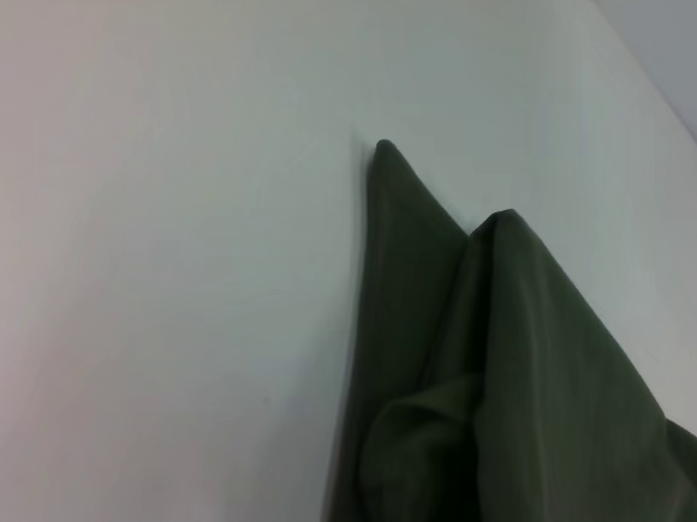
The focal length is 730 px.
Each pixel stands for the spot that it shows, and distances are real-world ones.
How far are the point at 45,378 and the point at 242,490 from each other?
0.058 m

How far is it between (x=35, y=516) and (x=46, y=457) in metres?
0.012

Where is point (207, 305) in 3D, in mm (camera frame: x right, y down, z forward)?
(-40, 13, 208)

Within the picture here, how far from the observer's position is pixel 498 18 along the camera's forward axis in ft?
1.873

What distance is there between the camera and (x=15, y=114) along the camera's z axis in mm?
187

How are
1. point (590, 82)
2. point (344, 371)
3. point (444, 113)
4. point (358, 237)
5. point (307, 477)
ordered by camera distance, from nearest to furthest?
point (307, 477), point (344, 371), point (358, 237), point (444, 113), point (590, 82)

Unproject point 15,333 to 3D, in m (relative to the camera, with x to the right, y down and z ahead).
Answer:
(-0.073, 0.016, 0.161)

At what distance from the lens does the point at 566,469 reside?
30.6 cm

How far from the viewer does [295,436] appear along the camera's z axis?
0.212 m

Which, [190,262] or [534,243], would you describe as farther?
[534,243]

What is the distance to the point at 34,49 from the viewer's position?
0.663 feet

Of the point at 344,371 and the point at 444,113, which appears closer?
the point at 344,371

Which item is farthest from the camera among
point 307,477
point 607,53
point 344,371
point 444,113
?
point 607,53

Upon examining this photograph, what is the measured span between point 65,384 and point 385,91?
23.8 cm

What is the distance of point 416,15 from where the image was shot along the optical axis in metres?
0.438

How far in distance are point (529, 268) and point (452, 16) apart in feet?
0.822

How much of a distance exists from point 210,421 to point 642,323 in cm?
40.8

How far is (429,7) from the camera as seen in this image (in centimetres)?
46.1

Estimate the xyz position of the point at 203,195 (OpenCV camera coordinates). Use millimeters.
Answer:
(-45, -21, 227)

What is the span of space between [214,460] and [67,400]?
0.137 ft

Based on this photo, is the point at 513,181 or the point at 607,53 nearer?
the point at 513,181

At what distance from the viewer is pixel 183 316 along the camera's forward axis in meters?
0.200

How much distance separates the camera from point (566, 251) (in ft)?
1.517
